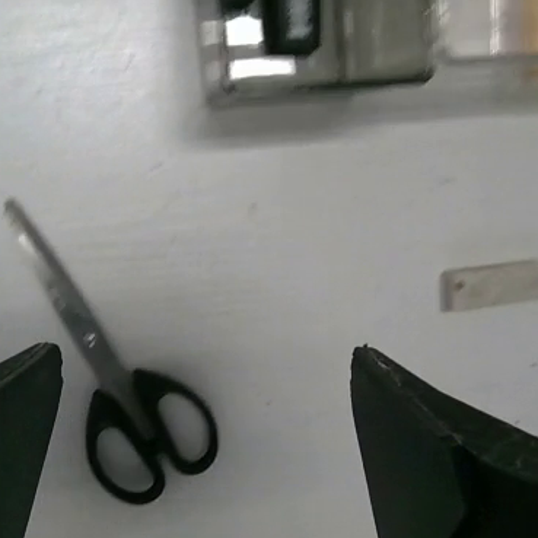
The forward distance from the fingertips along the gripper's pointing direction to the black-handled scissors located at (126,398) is five centimetres.
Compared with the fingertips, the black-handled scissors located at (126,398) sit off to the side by four centimetres left.
